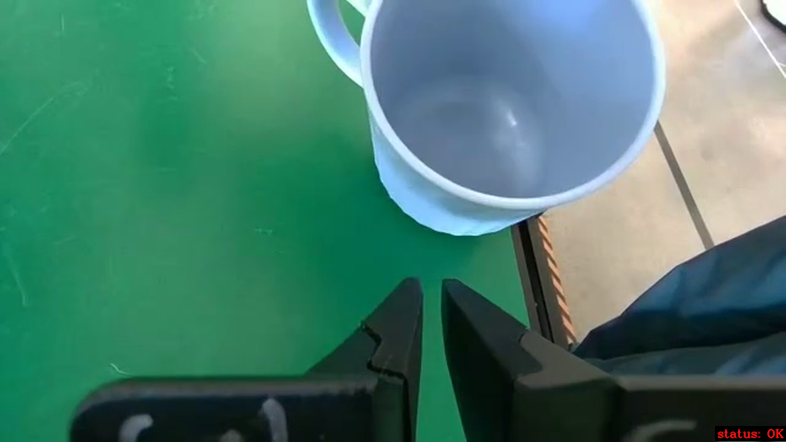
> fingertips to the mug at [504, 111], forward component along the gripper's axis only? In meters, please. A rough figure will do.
0.07m.
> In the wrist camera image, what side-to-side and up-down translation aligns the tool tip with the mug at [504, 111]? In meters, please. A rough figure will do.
0.03m to the right / 0.04m up.
